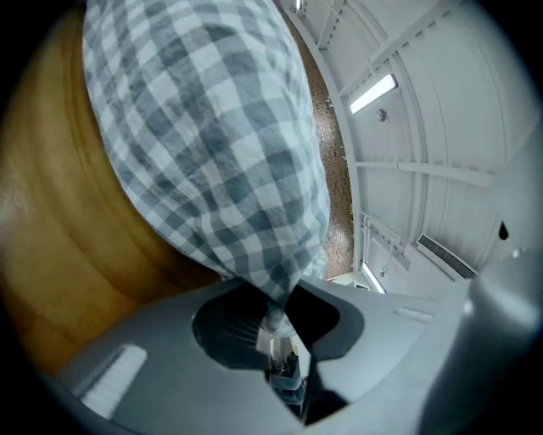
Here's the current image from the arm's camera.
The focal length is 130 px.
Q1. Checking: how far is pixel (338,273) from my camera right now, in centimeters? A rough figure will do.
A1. About 418 cm

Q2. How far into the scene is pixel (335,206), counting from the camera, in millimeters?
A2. About 3116 mm

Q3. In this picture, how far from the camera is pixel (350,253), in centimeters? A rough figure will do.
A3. About 380 cm

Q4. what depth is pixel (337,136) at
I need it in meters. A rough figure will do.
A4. About 2.46 m

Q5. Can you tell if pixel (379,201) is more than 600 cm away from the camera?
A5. No

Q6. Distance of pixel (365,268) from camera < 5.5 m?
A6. Yes

